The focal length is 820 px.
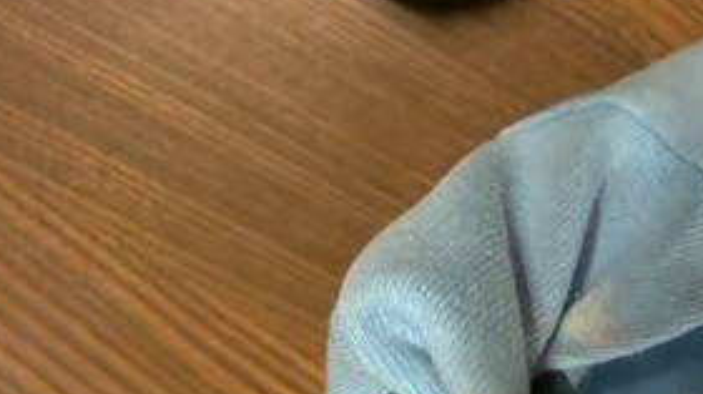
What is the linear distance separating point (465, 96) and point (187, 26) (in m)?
0.07

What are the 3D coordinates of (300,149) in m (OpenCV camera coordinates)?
(-0.013, -0.013, 0.223)

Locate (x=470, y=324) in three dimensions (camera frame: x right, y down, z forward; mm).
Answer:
(12, 13, 85)

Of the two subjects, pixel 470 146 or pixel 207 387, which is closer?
pixel 470 146

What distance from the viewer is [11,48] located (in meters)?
0.23

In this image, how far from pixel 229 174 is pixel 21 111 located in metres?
0.06

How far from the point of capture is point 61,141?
23.5cm

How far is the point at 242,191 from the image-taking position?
9.02 inches

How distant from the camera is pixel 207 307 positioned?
0.786 ft

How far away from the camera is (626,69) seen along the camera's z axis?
199mm

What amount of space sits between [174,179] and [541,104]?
10.1cm

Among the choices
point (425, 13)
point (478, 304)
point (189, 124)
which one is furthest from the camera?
point (189, 124)

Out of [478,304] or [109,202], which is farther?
[109,202]

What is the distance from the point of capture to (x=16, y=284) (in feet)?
0.82

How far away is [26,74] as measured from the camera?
232 mm

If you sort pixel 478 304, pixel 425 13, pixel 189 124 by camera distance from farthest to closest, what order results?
pixel 189 124
pixel 425 13
pixel 478 304

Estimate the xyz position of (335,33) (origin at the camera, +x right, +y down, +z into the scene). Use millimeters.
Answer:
(-4, -43, 213)

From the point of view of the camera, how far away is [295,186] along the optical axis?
0.23 m

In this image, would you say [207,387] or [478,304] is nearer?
[478,304]

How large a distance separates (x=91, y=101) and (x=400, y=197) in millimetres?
86

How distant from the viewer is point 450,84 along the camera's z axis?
8.27 inches

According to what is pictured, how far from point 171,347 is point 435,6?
4.76 inches

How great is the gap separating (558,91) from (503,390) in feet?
0.45
